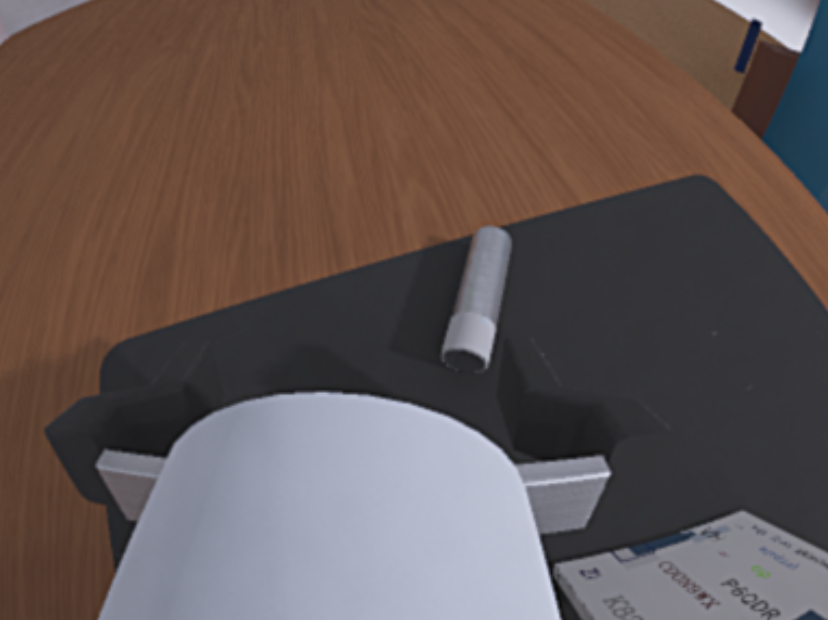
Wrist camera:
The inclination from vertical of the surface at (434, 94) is 90°.
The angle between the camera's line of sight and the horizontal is 55°.
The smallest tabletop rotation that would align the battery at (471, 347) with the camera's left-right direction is 74°.
